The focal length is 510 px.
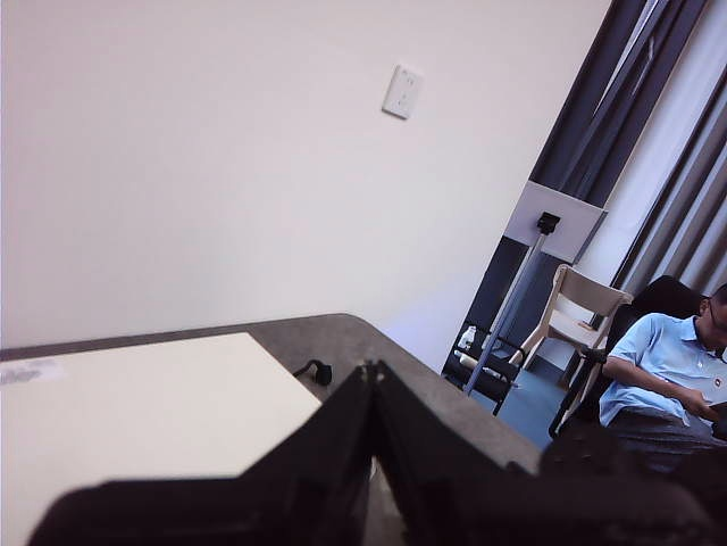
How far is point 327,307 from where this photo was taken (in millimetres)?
1085

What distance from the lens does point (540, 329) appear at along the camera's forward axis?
252.2cm

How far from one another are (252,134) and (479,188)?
2.248ft

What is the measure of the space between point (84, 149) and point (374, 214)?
0.55 m

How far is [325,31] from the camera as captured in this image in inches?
29.72

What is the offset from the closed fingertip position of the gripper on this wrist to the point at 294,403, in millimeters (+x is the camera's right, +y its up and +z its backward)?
(-70, -85, -334)

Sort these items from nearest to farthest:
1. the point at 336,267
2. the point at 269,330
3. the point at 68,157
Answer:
the point at 68,157 < the point at 269,330 < the point at 336,267

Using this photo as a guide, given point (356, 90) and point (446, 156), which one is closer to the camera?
point (356, 90)

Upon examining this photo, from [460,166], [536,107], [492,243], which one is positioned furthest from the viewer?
[492,243]

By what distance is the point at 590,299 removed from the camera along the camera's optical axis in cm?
231.8

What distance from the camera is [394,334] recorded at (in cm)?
134.4

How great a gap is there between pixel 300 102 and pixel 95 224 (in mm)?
336

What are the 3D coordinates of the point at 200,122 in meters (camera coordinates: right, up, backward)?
(-0.228, 0.201, -0.689)

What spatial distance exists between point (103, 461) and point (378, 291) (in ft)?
2.91

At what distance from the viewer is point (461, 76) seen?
1.02 m

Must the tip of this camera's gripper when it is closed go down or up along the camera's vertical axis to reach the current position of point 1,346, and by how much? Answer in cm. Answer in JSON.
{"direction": "down", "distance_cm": 6.1}

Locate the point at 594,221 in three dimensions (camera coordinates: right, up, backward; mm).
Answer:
(632, 149, -1473)

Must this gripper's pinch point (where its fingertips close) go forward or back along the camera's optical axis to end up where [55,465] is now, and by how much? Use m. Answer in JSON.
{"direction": "forward", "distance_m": 0.189}

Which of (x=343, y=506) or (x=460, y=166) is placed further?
(x=460, y=166)

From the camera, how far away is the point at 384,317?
1.27 meters

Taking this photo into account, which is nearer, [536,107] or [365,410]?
[365,410]

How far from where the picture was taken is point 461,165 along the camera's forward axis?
3.843 feet

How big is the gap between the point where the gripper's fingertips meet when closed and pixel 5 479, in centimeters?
28.1

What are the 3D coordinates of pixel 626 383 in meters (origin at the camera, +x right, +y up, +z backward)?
(0.810, -0.351, -1.653)

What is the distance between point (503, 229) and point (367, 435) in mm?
1435

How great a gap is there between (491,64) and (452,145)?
17.5 cm

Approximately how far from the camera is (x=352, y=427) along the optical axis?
9.5cm
